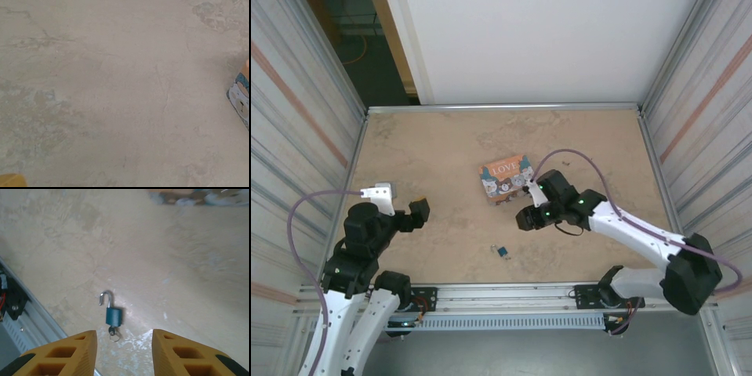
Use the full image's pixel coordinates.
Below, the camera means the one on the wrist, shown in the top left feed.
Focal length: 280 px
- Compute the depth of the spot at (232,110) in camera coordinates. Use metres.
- approx. 0.400 m
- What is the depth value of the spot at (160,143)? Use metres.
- approx. 0.359 m
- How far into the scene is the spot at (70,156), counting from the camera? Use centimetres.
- approx. 34.1 cm
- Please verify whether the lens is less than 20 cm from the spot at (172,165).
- no
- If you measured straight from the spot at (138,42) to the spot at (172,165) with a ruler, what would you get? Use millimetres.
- approx. 205 mm
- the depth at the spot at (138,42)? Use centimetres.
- approx. 45.5 cm
